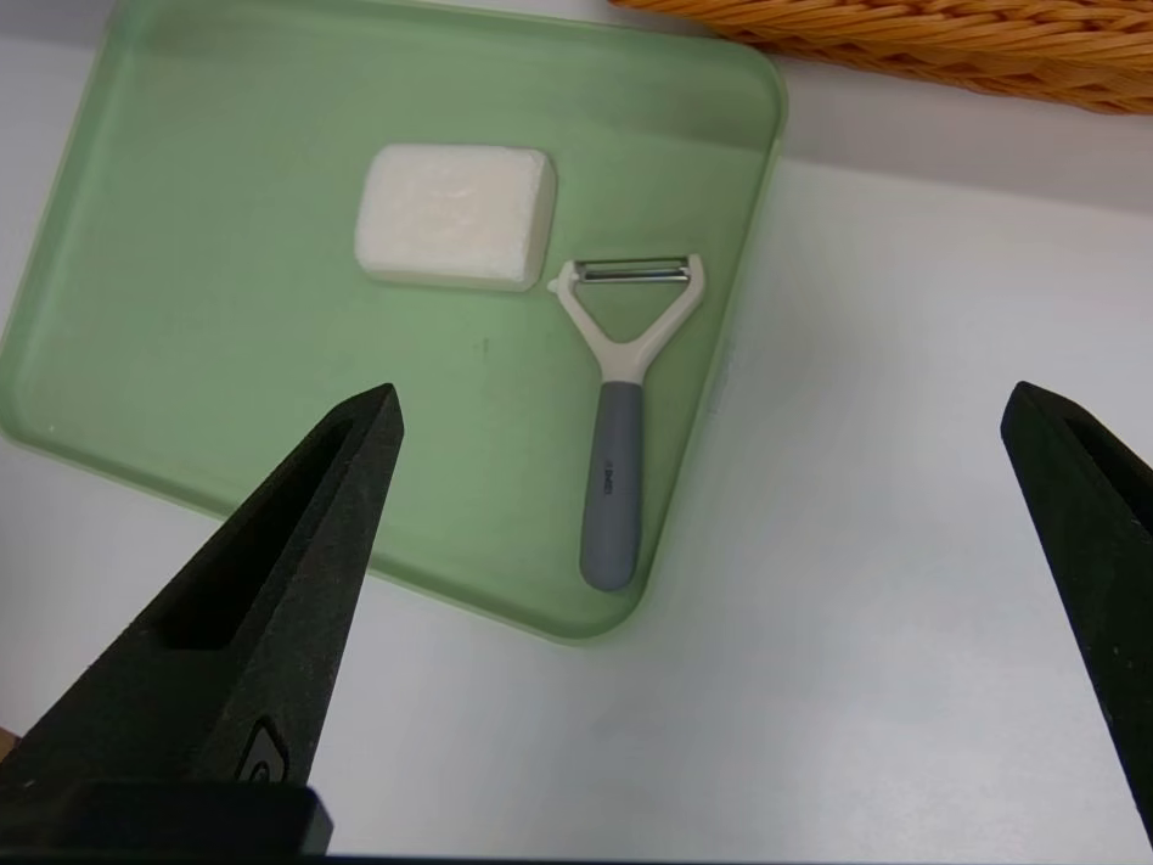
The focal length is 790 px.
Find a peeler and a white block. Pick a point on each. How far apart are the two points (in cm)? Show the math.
Peeler: at (611, 509), depth ≈ 31.9 cm
White block: at (460, 198), depth ≈ 34.5 cm
Difference across the image ≈ 14.9 cm
Depth difference = 34.5 − 31.9 = 2.6 cm
Straight-line distance = √(difference across the image² + depth difference²) = √(14.9² + 2.6²) = 15.1 cm
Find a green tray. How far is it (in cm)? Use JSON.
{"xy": [201, 320], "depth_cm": 40.5}
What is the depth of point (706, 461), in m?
0.333
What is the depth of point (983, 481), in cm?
30.6
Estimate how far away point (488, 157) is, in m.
0.344
